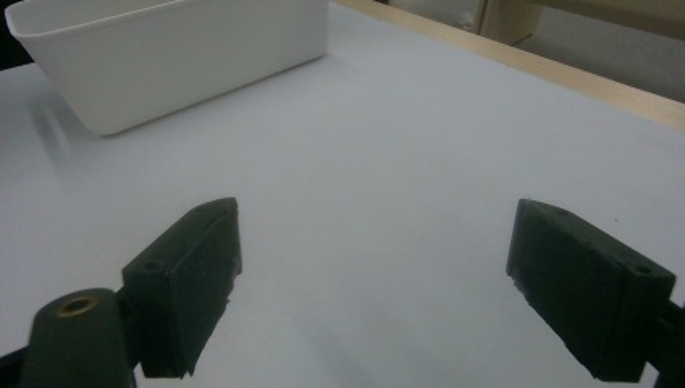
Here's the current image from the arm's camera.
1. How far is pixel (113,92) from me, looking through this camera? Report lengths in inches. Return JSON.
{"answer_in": 11.5}
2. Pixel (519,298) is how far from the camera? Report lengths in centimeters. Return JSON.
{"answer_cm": 19.8}
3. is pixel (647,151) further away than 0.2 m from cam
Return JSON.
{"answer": true}
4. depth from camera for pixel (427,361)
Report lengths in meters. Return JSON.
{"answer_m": 0.177}
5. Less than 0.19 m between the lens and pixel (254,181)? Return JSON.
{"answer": false}
